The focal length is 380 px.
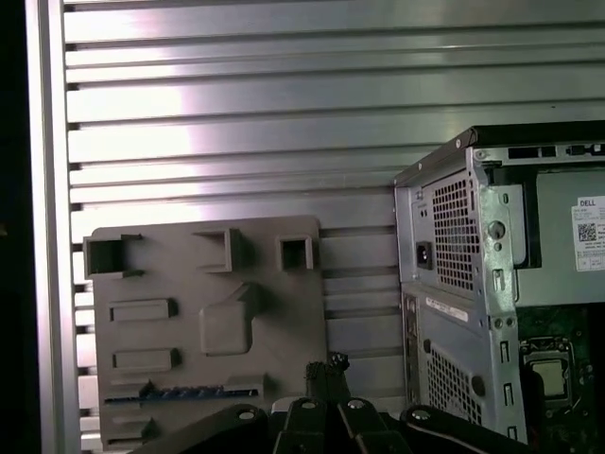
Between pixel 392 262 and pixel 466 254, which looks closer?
pixel 466 254

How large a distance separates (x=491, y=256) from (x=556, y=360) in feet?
0.757

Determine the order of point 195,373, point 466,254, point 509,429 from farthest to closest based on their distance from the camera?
1. point 195,373
2. point 466,254
3. point 509,429

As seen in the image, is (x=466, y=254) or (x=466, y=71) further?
(x=466, y=71)

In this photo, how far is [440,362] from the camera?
0.264 metres

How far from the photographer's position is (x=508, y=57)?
14.81 inches

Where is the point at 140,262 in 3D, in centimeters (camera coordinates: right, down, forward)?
(-15.3, 2.9, 35.6)

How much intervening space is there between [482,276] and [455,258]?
0.210 ft

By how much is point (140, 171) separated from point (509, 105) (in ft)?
1.227

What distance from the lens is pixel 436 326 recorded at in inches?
10.71

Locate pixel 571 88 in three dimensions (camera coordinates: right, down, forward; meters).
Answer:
(0.275, -0.146, 0.377)

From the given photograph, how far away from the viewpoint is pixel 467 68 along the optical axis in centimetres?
37.5

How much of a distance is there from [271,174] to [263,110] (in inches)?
2.54

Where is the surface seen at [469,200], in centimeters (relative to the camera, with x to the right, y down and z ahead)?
(9.5, -1.8, 21.0)

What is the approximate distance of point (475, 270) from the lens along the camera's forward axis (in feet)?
0.681

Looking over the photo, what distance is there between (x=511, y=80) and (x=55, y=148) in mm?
461

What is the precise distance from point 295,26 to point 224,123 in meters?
0.121

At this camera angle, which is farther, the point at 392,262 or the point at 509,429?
the point at 392,262

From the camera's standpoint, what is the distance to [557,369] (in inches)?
13.67

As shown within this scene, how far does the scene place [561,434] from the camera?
35.0 cm

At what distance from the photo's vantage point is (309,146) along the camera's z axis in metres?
0.369

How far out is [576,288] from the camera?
212mm

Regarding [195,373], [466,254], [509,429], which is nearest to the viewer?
[509,429]
